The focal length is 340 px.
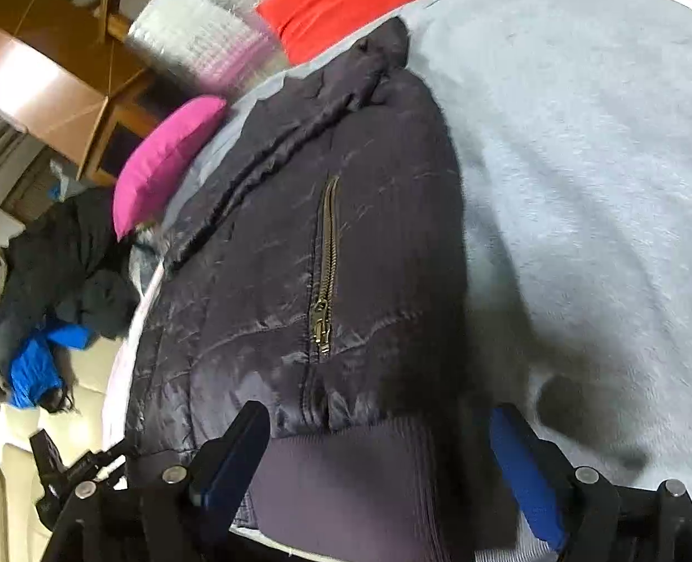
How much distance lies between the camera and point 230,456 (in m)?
0.081

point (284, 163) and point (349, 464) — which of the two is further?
point (284, 163)

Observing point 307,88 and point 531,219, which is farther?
point 307,88

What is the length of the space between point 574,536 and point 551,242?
154mm

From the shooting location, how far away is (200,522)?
0.194 feet

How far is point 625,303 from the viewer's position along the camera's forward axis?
12.2 centimetres

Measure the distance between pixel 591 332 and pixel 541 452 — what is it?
0.085 m

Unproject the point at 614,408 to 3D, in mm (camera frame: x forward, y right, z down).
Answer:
(106, 113, 53)

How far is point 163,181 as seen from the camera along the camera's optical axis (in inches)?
28.26

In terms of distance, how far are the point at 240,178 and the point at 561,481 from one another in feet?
1.327

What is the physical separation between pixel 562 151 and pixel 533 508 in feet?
0.653

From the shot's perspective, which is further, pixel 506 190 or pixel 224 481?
pixel 506 190

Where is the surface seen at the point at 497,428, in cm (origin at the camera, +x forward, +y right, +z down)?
(9.5, 4.8, 4.7)

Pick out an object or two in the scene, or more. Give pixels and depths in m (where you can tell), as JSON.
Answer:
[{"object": "cream sofa", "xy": [25, 497]}, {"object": "ribbed hem", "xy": [346, 485], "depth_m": 0.118}]

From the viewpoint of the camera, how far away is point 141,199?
0.693 m

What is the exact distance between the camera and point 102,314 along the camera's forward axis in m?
0.714

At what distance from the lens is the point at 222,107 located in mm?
667

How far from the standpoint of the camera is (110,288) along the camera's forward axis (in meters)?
0.728
